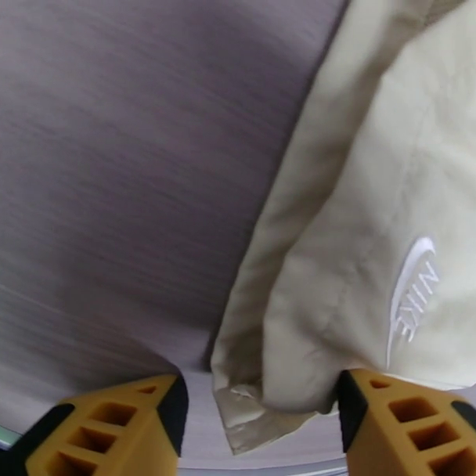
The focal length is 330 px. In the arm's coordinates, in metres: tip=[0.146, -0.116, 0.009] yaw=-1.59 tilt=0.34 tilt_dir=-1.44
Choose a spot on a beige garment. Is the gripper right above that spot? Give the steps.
Beige garment: at (376, 27)
Where the gripper would land: (258, 393)
Gap right in the picture: about 0.027 m
Gap up in the picture: about 0.100 m
Picture right, in the arm's axes = (cos(yaw), sin(yaw)) = (cos(-1.59), sin(-1.59)) = (-0.019, -1.000)
Picture up, in the arm's axes = (-sin(yaw), cos(yaw)) = (1.000, -0.019)
Move = gap right * picture right + gap up * picture up = 0.027 * (-0.019, -1.000) + 0.100 * (1.000, -0.019) = (0.099, -0.029) m
Goal = tip + move = (0.146, -0.116) + (0.099, -0.029) = (0.245, -0.145) m
Length of the move = sqrt(0.099^2 + (-0.029)^2) = 0.103 m
Lined up (within 0.02 m)? 0.103 >= 0.02, so no
